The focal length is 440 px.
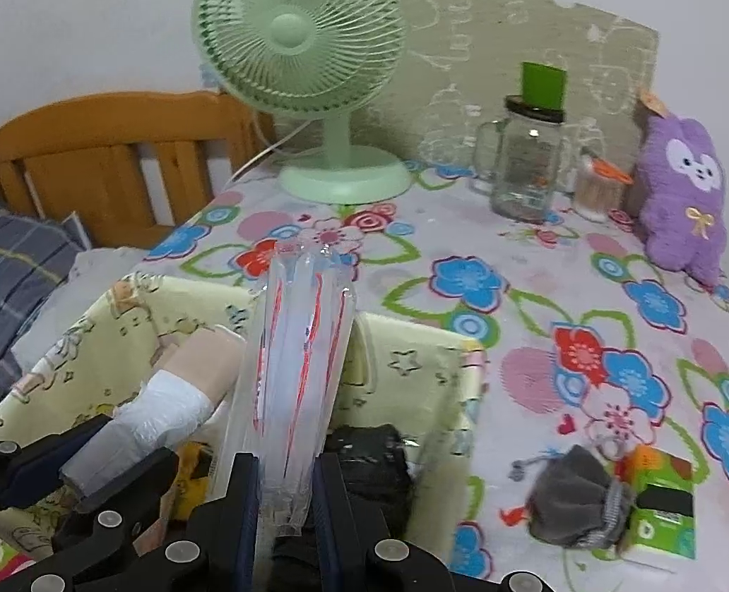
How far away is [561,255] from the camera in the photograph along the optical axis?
1.453 ft

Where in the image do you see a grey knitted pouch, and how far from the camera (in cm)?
[573, 496], 19.7 cm

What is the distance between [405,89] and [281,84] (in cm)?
24.7

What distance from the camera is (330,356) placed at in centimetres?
14.3

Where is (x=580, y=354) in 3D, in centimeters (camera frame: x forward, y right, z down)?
(32.5, 17.9, 4.1)

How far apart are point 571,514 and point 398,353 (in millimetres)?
128

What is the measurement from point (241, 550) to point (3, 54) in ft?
3.792

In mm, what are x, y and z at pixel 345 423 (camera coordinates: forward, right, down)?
(229, -10, 69)

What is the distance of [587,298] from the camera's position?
0.385m

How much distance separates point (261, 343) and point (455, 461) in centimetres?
7.9

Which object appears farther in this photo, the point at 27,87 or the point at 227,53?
the point at 27,87

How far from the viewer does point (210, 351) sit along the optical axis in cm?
16.8

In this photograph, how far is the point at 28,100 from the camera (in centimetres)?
70.7

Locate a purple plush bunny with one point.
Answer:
[686,192]

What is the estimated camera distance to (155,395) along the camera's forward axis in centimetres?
14.8

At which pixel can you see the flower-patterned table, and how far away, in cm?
(605,327), 35.4 cm

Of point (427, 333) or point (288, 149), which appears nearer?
point (427, 333)

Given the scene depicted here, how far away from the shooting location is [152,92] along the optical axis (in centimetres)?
64.4

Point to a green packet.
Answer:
[665,521]

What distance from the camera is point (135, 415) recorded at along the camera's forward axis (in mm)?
139

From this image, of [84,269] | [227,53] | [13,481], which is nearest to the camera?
[13,481]

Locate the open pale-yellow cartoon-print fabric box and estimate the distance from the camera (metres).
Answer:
(457, 369), 0.186 metres
